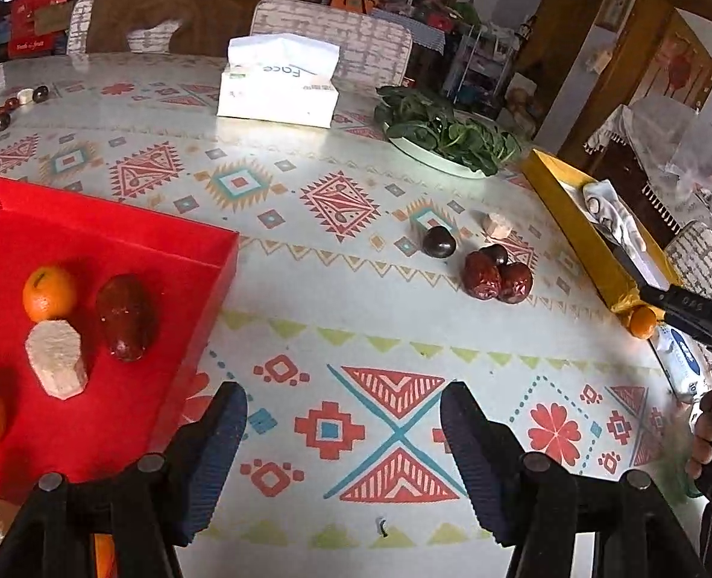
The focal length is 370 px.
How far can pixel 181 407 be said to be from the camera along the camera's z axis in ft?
0.528

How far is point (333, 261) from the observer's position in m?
0.269

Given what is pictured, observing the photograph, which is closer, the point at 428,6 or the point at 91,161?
the point at 91,161

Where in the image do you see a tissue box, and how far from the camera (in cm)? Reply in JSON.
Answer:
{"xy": [280, 84], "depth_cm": 36.9}

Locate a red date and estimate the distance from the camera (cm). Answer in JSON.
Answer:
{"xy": [126, 316], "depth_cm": 16.1}

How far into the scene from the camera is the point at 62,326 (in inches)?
5.66

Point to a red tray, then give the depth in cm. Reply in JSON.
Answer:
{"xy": [117, 223], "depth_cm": 20.6}

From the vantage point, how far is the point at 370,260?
282mm

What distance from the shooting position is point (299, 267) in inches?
10.09

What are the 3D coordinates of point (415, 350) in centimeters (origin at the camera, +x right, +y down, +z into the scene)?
(3.9, 4.0, 23.5)

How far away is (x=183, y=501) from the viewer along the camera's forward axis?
0.062 metres

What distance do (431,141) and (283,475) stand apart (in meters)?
0.405

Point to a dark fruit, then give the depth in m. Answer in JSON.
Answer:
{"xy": [438, 242], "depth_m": 0.295}

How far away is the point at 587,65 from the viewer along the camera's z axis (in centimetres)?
209.0

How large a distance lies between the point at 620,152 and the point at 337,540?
6.336 feet

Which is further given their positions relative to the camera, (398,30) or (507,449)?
(398,30)

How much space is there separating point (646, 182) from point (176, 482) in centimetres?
179.8

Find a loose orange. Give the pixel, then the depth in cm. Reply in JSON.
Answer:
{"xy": [643, 320], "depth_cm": 31.8}

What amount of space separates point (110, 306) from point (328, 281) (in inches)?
5.64

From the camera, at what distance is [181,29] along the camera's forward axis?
644 millimetres

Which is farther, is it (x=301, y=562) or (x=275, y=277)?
(x=275, y=277)

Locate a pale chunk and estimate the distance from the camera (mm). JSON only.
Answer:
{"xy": [497, 226], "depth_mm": 351}

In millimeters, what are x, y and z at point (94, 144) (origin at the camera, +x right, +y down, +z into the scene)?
(-267, -150, 290)
